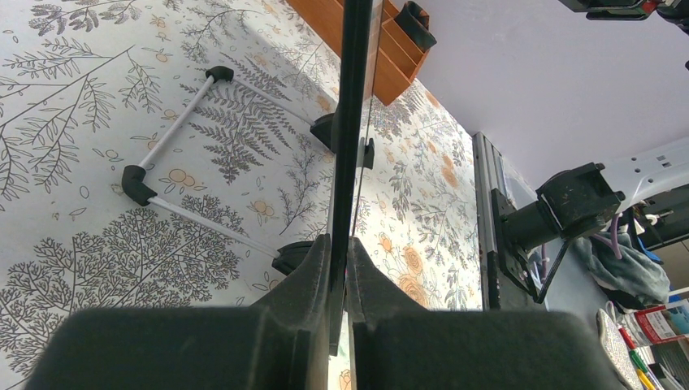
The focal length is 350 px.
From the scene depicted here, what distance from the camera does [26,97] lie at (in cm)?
19.3

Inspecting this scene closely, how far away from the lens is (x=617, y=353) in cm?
60.7

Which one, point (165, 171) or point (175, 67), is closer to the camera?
point (165, 171)

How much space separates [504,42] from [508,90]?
0.10 m

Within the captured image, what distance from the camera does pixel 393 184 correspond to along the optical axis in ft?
1.37

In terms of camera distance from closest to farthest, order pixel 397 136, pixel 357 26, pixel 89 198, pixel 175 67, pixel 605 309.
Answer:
pixel 357 26 < pixel 89 198 < pixel 175 67 < pixel 397 136 < pixel 605 309

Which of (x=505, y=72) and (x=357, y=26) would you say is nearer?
(x=357, y=26)

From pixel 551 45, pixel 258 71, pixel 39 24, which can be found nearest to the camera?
pixel 39 24

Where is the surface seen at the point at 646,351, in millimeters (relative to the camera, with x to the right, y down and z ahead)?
(627, 320, 723)

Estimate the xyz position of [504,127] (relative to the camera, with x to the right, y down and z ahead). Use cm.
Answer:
(35.0, -15.7, 77.2)

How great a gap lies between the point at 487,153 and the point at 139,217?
0.68 meters

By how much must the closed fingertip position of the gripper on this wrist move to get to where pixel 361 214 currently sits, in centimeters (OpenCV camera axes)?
(1.7, -0.3, 19.4)

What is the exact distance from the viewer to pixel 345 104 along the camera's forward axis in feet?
0.30

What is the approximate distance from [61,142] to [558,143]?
2.797ft

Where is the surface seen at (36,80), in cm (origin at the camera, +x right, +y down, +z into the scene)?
(-18.1, -6.9, 20.2)

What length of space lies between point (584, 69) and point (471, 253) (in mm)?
489

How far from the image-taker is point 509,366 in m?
0.03

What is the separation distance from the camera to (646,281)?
0.71 metres

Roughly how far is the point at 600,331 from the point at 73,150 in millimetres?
776

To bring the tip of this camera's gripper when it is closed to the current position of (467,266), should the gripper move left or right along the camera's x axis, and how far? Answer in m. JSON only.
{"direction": "right", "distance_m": 0.152}

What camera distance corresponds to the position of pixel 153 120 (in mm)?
240

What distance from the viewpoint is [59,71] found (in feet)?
0.70

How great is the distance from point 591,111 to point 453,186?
0.41 m

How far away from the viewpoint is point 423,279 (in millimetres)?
356

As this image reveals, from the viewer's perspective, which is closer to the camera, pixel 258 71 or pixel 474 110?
pixel 258 71

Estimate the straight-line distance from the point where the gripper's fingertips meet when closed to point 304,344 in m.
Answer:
0.10

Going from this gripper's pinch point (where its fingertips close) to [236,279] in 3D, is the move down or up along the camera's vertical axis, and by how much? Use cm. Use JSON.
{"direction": "down", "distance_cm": 3.2}
